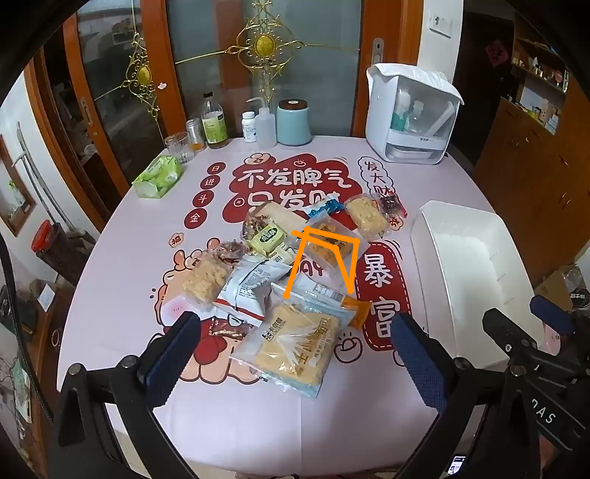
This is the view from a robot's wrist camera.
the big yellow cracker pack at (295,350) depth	27.7 centimetres.
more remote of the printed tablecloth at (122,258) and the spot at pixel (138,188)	The spot at pixel (138,188).
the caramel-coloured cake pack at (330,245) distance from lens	36.8 centimetres.
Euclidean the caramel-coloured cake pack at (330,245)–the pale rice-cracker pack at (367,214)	12.4 centimetres.
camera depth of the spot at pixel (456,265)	38.3 centimetres.
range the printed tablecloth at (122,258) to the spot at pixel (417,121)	84.3 centimetres.
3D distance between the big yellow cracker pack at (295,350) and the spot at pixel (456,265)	36.7 centimetres.
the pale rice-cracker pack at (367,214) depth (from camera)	43.1 centimetres.
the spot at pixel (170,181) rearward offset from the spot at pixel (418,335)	46.1 centimetres.
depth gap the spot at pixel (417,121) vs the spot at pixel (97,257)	9.1 centimetres.
